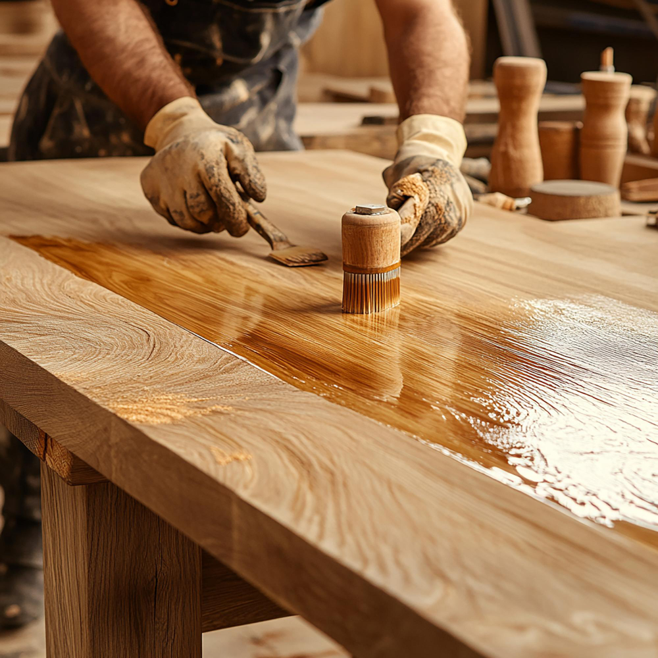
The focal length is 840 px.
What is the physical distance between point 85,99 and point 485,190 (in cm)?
112

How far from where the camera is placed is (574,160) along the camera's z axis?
2.19 meters

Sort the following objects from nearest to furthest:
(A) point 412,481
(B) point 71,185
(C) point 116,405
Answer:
(A) point 412,481, (C) point 116,405, (B) point 71,185

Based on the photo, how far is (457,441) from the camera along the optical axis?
75 centimetres

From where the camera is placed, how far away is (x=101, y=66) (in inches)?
63.4

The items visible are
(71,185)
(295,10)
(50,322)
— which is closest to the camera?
(50,322)

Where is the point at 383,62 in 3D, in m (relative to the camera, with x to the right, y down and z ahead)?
(0.34, -1.67, 5.22)

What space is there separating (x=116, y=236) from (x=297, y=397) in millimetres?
754

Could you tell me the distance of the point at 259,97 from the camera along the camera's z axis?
2436 millimetres

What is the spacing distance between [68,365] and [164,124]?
30.2 inches

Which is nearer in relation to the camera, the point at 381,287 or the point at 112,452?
the point at 112,452

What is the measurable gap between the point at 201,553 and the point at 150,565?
0.28 ft

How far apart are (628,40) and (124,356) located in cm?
506

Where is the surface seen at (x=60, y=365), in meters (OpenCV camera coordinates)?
(-0.28, 0.04, 0.88)

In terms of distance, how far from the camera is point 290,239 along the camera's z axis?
1435mm

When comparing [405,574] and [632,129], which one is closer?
[405,574]

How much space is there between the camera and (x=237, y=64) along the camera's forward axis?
2.26m

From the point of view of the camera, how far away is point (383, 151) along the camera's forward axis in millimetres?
3195

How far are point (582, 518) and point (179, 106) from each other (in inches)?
45.0

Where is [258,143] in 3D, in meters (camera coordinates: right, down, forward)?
(-0.21, -0.55, 2.48)

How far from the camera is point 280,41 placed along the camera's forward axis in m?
2.33

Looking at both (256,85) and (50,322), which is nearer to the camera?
(50,322)

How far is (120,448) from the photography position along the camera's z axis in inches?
30.5
